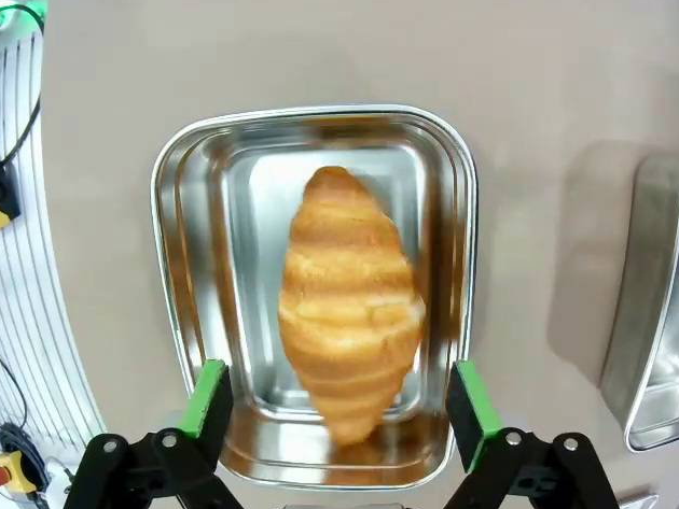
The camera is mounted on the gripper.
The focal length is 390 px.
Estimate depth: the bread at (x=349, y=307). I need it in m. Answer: 0.160m from the camera.
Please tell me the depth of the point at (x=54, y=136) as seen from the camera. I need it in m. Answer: It's about 0.198m away.
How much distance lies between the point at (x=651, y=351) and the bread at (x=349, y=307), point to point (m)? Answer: 0.160m or so.
